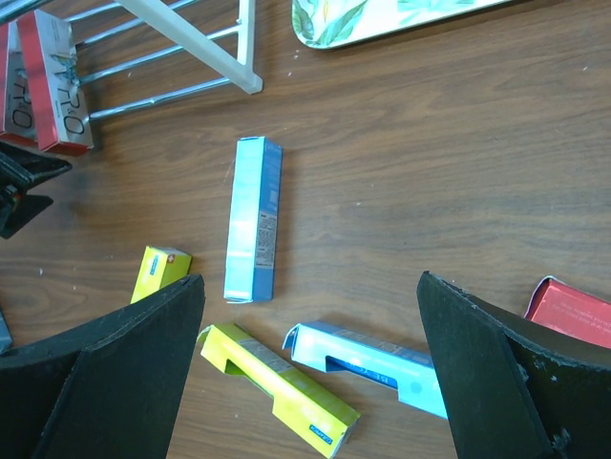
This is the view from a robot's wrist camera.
> From the wrist camera's view, on which side of the gripper, right or left, could another object sit while sharing the shiny bar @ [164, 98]'s side? Format: JSON
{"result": "left"}
> If the shiny bar gets towed away from the middle of the image, which side goes first, left or right? Format: JSON
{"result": "left"}
